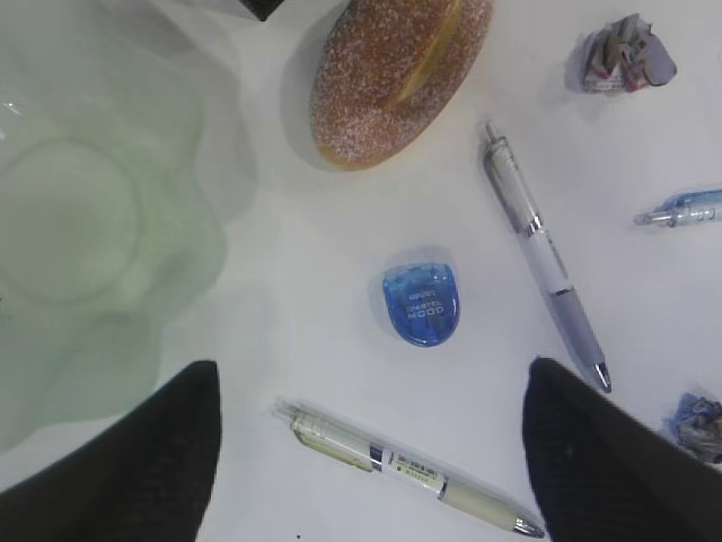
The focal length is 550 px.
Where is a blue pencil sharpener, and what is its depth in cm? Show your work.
Location: (421, 304)
Opposite edges: (415, 263), (429, 346)
Span in pixels = √((429 - 415)² + (346 - 263)²) = 84 px
Real span ≈ 4.3 cm
Distance = focal length × real span / span in pixels = 550 × 4.3 / 84 = 28.2 cm
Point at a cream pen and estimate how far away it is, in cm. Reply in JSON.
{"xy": [407, 468], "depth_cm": 28.2}
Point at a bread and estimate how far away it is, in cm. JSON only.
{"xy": [398, 79], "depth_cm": 24.1}
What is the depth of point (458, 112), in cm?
29.3
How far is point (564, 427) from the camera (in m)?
0.099
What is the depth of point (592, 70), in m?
0.278
